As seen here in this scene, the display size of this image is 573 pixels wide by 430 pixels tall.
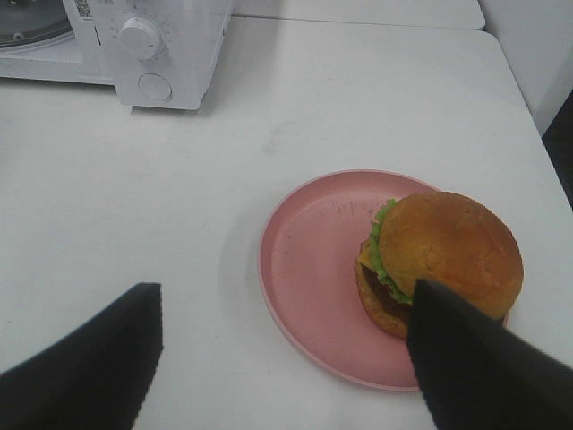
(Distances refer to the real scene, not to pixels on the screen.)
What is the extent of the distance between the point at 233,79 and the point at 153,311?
50.8cm

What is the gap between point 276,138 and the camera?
516 millimetres

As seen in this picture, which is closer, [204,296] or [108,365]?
[108,365]

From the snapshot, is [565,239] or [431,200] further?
[565,239]

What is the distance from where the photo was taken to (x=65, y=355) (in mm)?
81

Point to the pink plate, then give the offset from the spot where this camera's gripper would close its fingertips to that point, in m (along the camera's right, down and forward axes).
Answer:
(309, 269), offset (0.021, 0.032, 0.280)

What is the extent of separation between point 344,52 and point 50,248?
0.444 meters

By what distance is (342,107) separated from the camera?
55.6 centimetres

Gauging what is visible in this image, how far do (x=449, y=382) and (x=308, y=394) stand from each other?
26.5 cm

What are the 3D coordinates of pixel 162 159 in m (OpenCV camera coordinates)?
(-0.135, -0.043, 0.490)

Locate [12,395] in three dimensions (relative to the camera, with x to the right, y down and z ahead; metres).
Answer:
(-0.041, 0.030, 0.068)

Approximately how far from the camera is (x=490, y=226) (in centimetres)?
31.8

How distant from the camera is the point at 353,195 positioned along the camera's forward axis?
17.72 inches

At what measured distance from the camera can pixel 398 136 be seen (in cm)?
52.4

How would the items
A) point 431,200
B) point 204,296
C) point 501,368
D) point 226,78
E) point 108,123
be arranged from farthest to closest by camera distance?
1. point 226,78
2. point 108,123
3. point 204,296
4. point 431,200
5. point 501,368

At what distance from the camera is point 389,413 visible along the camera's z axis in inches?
13.08

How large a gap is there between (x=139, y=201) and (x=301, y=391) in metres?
0.242

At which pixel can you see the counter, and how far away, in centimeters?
(358, 99), 56.6 centimeters

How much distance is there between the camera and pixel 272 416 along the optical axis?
0.329m
